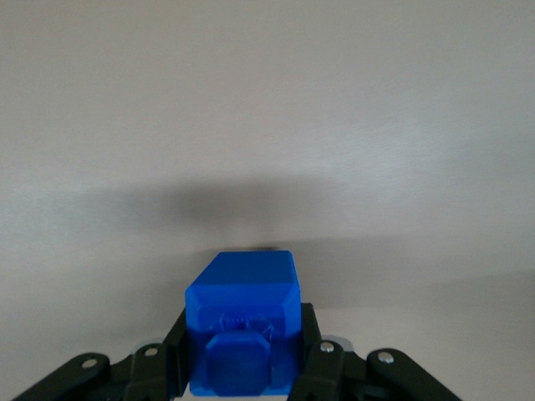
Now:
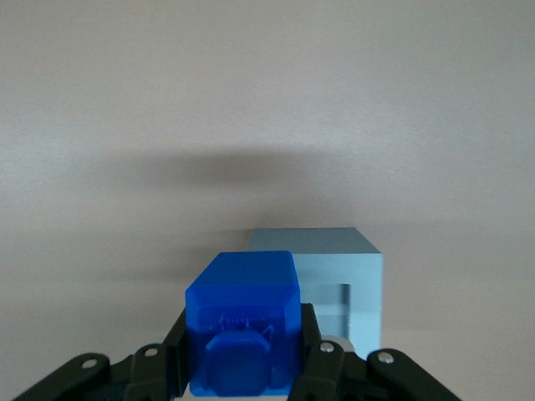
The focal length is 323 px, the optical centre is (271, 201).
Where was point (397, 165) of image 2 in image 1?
out of view
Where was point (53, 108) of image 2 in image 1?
[286, 130]
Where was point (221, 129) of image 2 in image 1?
[508, 140]
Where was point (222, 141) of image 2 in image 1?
[511, 154]
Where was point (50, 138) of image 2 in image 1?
[282, 168]
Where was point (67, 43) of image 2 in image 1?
[301, 49]
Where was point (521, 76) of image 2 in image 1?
out of view
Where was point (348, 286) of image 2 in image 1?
out of view
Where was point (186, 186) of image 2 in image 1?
[467, 216]
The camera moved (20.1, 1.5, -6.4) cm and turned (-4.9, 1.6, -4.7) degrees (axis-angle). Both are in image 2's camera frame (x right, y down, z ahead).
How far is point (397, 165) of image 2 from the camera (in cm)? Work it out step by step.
Same point in image 1: out of view, so can't triangulate
Depth by eye ≈ 27.8 cm
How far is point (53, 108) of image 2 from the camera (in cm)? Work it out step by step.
Same point in image 1: (286, 130)
Lens distortion: small
Without the rotation = (286, 130) rotated by (4.9, -1.6, 4.7) degrees = (284, 102)
Parallax in x = 284 - 53 = 231 px
Pixels from centre = 284 - 271 = 13 px
Depth = (focal length * move right - pixels from centre * move ahead) / parallax = (323 * 20.1 - 13 * (-6.4)) / 231 = (6492.3 - (-83.2)) / 231 = 6575.5 / 231 = 28.5 cm
